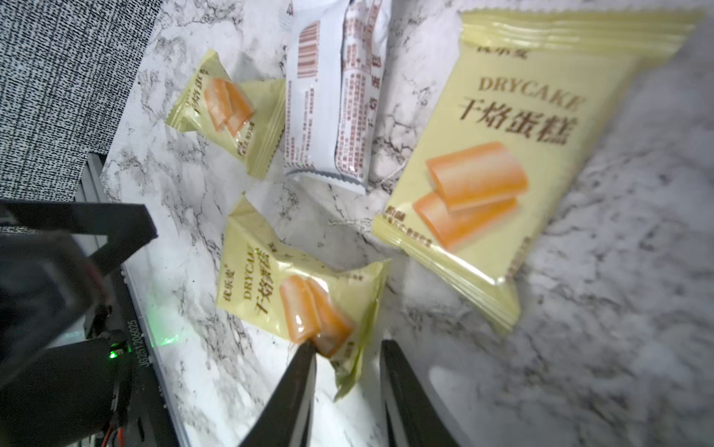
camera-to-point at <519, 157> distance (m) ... 0.07
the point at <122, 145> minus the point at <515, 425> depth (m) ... 0.22
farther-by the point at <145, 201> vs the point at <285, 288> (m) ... 0.16
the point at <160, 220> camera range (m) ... 0.22
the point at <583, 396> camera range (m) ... 0.07
